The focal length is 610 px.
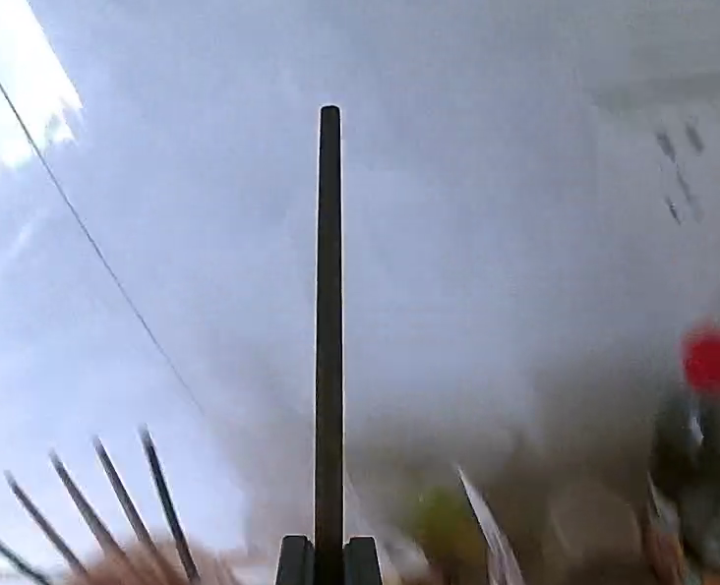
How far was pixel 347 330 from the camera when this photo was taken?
378 millimetres

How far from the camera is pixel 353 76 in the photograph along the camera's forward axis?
1.019ft

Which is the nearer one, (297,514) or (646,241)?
(646,241)

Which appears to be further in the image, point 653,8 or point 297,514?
point 297,514

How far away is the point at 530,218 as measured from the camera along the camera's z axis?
34.1 cm

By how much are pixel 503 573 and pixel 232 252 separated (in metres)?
0.24

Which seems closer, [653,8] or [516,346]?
[653,8]

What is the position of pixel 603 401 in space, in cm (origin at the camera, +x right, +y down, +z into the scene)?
(16.7, 6.9, 38.7)

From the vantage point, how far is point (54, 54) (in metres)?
0.31

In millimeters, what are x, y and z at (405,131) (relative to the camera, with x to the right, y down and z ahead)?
(25, -88, 323)

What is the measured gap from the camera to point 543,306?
36.3 cm

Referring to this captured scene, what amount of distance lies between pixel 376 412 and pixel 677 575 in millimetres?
224

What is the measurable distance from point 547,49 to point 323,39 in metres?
0.12

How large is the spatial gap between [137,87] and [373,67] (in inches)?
5.18

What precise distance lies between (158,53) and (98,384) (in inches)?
9.86

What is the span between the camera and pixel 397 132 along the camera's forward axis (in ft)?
1.06

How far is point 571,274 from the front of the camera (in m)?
0.35

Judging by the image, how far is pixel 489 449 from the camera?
41.4 cm

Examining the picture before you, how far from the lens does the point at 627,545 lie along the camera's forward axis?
0.32 metres

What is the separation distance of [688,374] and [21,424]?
503mm

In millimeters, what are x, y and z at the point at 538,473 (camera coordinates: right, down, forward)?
(133, 129, 420)
